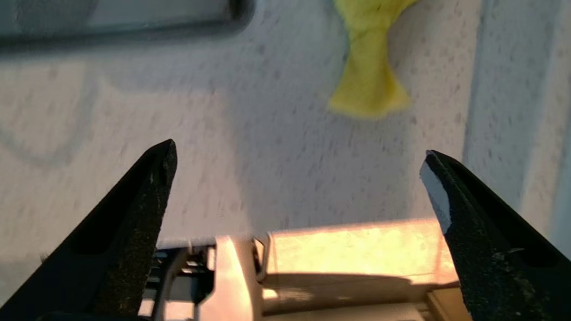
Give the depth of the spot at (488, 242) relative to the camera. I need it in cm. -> Somewhere near 9 centimeters.
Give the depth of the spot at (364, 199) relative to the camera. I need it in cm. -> Somewhere near 19 centimeters.
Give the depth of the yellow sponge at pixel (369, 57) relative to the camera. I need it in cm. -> Somewhere near 16 centimeters.
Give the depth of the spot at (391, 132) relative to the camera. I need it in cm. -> Somewhere near 18 centimeters.
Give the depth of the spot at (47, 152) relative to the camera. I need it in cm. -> Somewhere near 17 centimeters.
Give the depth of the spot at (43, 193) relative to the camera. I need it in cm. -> Somewhere near 17 centimeters.
